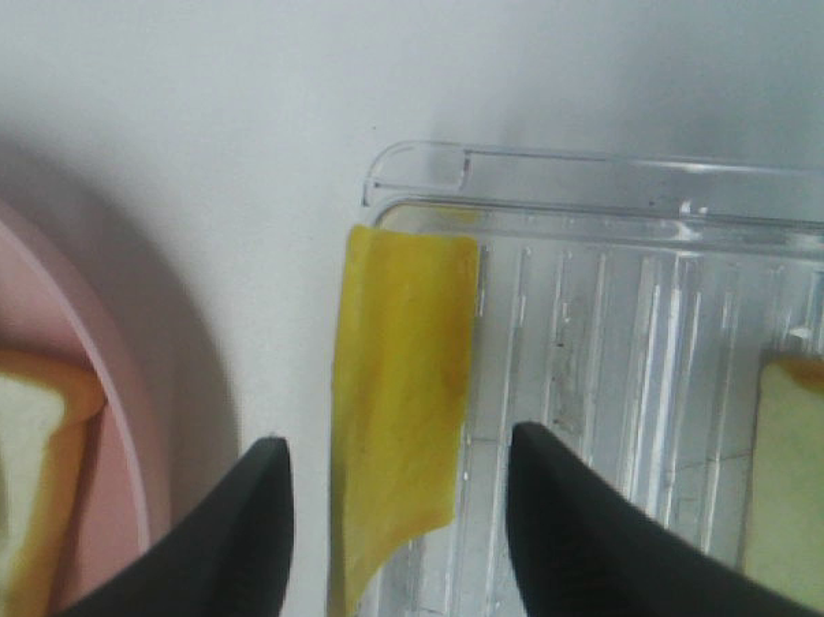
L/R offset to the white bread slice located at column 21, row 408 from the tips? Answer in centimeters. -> 9.3 cm left
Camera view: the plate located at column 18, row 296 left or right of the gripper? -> Left
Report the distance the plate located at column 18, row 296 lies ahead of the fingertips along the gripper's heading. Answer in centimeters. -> Approximately 7.9 cm
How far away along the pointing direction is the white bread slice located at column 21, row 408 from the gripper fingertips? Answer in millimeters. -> Approximately 57 mm
